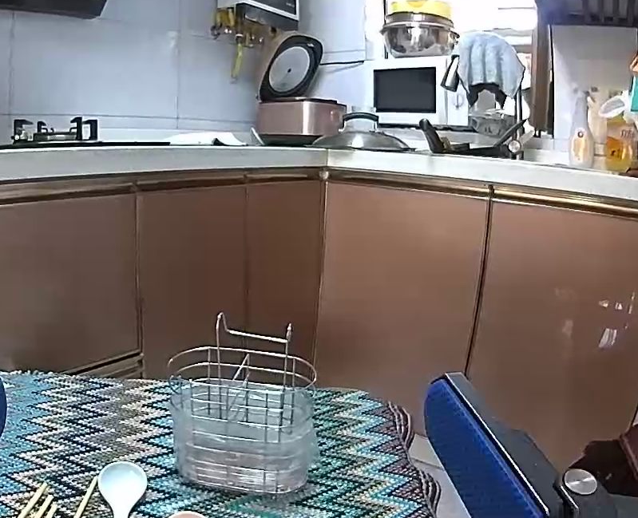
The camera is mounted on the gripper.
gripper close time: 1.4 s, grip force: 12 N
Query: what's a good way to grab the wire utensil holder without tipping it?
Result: grip the rim and keep it upright
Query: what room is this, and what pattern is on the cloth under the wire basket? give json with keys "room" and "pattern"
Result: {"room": "kitchen", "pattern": "zigzag"}
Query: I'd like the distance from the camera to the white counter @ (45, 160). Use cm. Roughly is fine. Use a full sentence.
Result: Looking through the camera, the white counter @ (45, 160) is about 64 centimeters away.
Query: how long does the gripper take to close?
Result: 1.4 s
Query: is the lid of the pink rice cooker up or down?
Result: the rice cooker's lid is up, so it's open.
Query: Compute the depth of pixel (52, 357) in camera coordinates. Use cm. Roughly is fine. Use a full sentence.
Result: The distance from the camera to pixel (52, 357) is 71 centimeters.
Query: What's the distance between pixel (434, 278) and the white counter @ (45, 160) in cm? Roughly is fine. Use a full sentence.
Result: The straight-line distance between pixel (434, 278) and the white counter @ (45, 160) is 89 centimeters.
